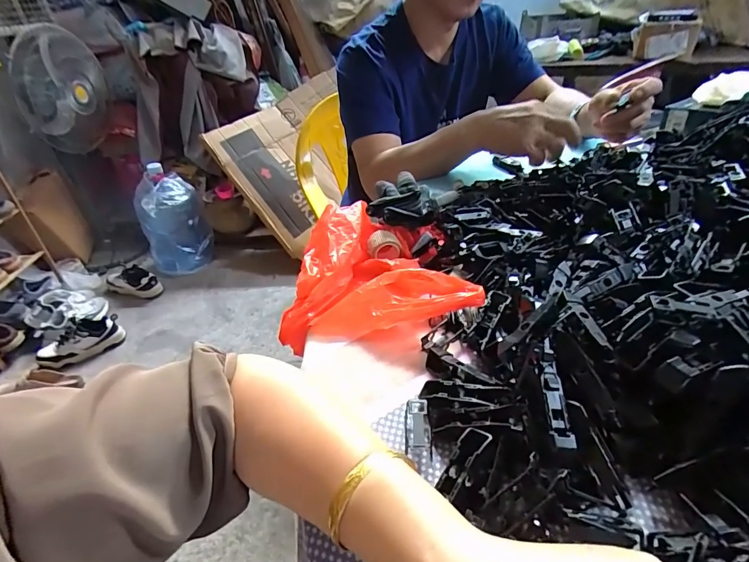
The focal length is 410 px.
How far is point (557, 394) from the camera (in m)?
0.267
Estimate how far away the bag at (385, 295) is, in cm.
43.0
